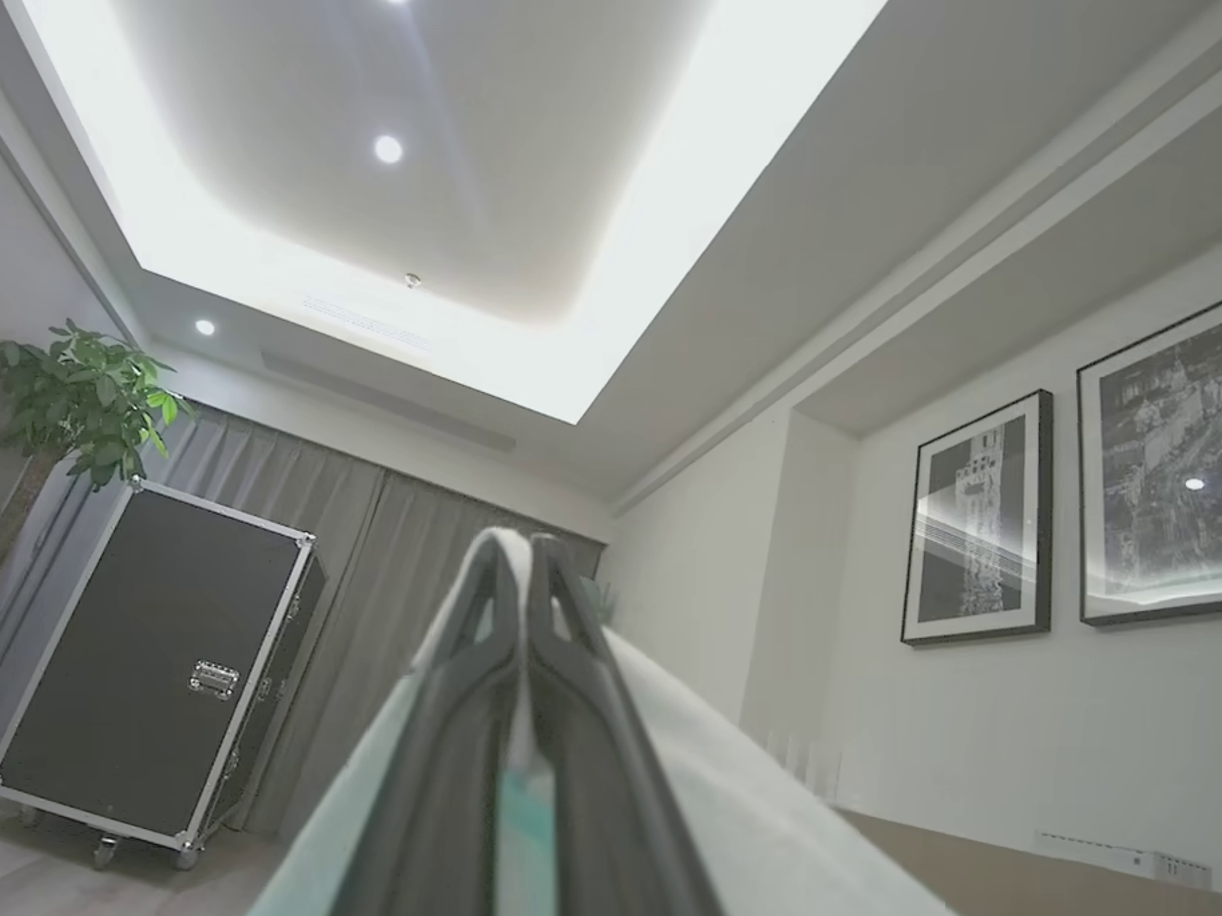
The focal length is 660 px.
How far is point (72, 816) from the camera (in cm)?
213.3
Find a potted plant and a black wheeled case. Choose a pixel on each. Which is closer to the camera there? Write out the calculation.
Potted plant: pixel (78, 397), depth: about 274.8 cm
Black wheeled case: pixel (157, 662), depth: about 232.9 cm
Depths: 232.9 < 274.8
Closer to the camera: black wheeled case
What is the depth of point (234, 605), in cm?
244.1
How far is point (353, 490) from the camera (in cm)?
384.0
